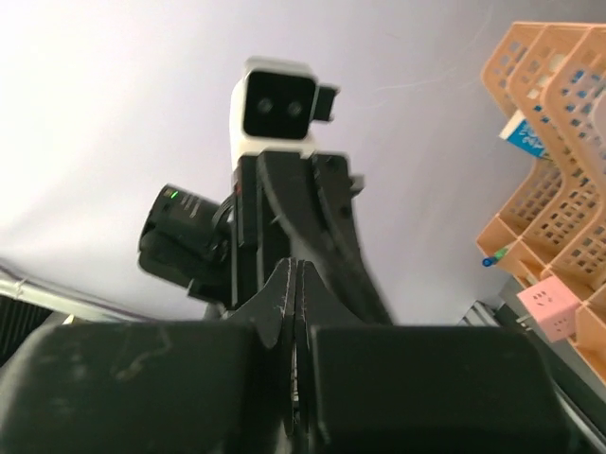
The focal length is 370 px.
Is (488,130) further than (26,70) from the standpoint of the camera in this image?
Yes

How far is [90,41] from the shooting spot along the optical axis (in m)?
0.517

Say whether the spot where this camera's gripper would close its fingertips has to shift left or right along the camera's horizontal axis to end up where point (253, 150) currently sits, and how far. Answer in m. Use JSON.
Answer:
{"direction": "left", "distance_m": 0.028}

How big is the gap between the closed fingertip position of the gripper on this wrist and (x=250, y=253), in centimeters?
6.0

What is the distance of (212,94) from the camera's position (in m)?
0.559

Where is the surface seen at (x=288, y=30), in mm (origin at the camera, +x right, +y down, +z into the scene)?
(-23, -284, 533)

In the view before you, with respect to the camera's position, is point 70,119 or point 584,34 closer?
point 584,34

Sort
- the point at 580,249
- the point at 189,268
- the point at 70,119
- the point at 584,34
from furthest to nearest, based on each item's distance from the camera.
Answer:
the point at 70,119 > the point at 580,249 > the point at 584,34 > the point at 189,268

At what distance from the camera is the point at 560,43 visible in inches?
17.80

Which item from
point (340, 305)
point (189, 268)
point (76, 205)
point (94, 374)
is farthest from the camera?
point (76, 205)

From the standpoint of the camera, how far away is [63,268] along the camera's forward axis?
2.165 ft

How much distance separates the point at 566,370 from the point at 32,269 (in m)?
0.810

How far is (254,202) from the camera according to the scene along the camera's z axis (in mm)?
200

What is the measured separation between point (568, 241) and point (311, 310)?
0.631 metres

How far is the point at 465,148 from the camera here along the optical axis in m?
0.624

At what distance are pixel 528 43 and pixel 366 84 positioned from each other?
8.79 inches

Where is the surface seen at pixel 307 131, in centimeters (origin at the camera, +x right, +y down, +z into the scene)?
(0.2, -5.9, 23.2)

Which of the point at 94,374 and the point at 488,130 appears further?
the point at 488,130

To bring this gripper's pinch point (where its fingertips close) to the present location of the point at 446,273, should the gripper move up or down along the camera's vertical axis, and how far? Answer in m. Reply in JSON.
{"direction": "down", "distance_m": 0.075}

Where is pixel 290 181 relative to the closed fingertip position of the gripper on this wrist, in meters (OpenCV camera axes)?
(-0.004, -0.041, 0.040)

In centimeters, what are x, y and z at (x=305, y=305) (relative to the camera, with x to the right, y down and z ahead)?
(0.0, 2.1, 10.0)

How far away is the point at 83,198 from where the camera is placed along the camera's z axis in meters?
0.609

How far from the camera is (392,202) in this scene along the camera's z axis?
0.656 meters

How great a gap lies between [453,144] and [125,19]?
1.746 ft

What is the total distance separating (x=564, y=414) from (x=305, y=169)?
0.177 metres

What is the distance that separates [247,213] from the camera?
0.198m

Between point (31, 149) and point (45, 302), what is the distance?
269mm
